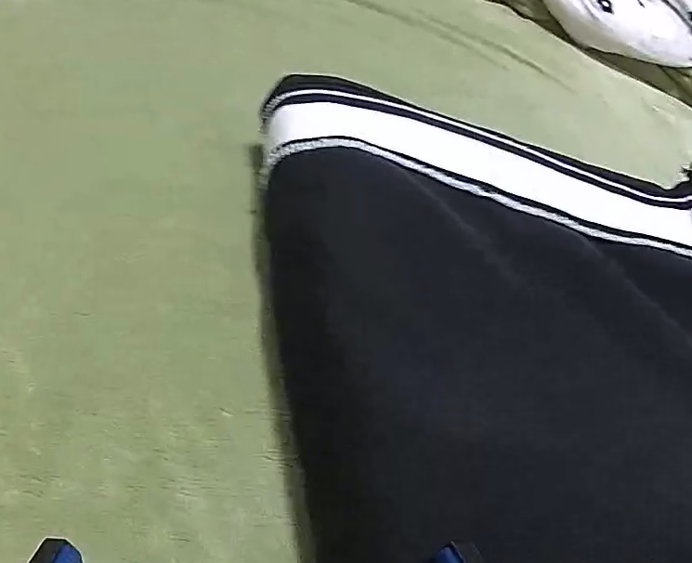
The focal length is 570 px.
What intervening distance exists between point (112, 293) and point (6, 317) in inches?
1.50

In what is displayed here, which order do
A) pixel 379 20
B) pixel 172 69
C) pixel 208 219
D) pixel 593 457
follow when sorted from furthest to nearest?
pixel 379 20
pixel 172 69
pixel 208 219
pixel 593 457

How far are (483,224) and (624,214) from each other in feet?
0.35

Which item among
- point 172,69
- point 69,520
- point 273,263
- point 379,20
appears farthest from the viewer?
point 379,20

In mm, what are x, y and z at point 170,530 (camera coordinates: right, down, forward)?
(-45, 64, 135)

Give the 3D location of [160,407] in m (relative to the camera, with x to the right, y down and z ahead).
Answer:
(-0.055, 0.037, 0.160)

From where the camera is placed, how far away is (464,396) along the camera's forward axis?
0.16 m

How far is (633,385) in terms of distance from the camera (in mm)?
193

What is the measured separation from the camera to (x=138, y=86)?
0.30 meters

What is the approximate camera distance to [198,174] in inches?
9.80

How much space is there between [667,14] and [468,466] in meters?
0.84

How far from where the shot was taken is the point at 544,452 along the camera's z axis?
157 millimetres

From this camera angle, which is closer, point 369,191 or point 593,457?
point 593,457

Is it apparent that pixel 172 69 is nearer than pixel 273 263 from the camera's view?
No

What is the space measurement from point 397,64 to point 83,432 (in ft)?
1.16

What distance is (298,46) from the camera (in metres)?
0.39

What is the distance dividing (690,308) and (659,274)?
23 mm

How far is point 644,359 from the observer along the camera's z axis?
206mm

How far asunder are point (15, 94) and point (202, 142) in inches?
4.66

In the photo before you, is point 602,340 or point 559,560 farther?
point 602,340

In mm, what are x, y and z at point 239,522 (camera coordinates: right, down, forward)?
(-28, 64, 142)

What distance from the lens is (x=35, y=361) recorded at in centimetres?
15.8

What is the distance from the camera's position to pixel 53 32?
13.34 inches
